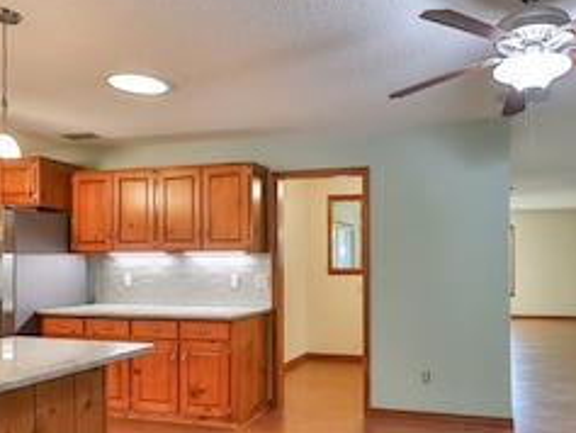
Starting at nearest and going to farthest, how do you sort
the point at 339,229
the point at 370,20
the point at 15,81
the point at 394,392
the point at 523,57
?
the point at 523,57
the point at 370,20
the point at 15,81
the point at 394,392
the point at 339,229

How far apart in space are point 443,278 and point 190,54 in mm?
2548

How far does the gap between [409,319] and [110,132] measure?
3035mm

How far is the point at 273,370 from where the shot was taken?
498 centimetres

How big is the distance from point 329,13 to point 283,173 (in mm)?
2559

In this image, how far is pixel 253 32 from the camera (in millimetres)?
2828

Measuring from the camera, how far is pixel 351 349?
7.02m

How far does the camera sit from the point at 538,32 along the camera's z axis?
6.70 feet

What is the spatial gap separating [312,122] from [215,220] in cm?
121

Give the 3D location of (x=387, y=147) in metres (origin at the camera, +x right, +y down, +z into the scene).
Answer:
(0.90, -0.57, 4.64)

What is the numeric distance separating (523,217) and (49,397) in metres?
10.1

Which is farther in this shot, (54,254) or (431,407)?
(54,254)

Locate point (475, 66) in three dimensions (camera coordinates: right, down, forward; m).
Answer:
(0.82, -0.63, 2.31)

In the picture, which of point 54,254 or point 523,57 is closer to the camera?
point 523,57

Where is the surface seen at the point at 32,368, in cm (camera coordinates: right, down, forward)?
(-95, 60, 227)

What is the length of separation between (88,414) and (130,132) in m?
2.82

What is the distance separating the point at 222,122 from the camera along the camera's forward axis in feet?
15.1

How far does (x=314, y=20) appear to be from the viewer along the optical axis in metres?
2.65

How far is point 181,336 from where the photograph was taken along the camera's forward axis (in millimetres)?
4630

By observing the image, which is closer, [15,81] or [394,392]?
[15,81]

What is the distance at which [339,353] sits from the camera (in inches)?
279

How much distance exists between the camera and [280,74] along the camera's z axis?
134 inches

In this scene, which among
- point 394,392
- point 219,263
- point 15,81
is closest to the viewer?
point 15,81
